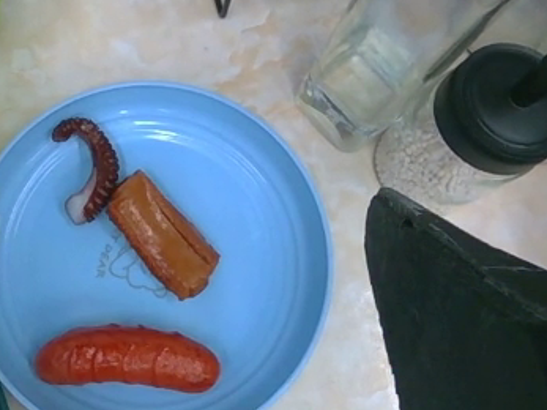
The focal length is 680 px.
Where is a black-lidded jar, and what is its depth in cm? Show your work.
Location: (494, 120)
Endpoints: (447, 74), (513, 178)
Span in pixels = sqrt((513 - 447)^2 + (178 - 74)^2) = 123 px
Real span ≈ 5.9 cm
Depth = focal length * real span / span in pixels = 680 * 5.9 / 123 = 32.6 cm
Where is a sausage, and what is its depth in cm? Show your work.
Location: (150, 357)
Endpoints: (40, 351), (218, 362)
Span in pixels = sqrt((218 - 40)^2 + (362 - 351)^2) = 178 px
Real span ≈ 9.1 cm
Depth = focal length * real span / span in pixels = 680 * 9.1 / 178 = 34.8 cm
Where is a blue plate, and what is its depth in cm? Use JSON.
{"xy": [71, 281], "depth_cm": 37.9}
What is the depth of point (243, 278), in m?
0.39
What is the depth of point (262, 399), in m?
0.35
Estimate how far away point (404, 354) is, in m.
0.12
